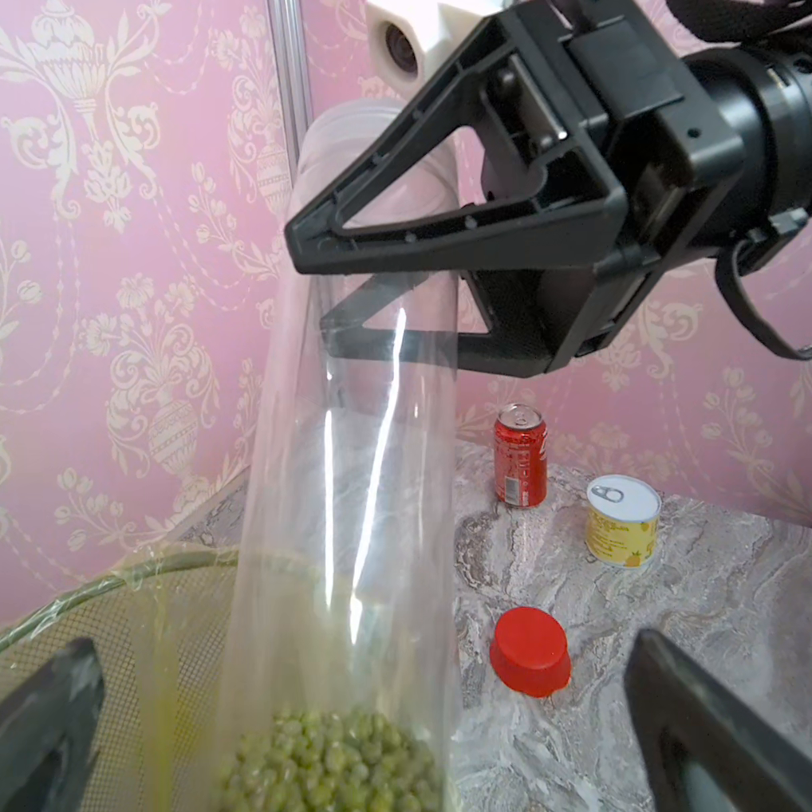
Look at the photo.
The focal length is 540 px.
Relative to the camera, the seemingly emptied tall jar sits at a depth of five inches.
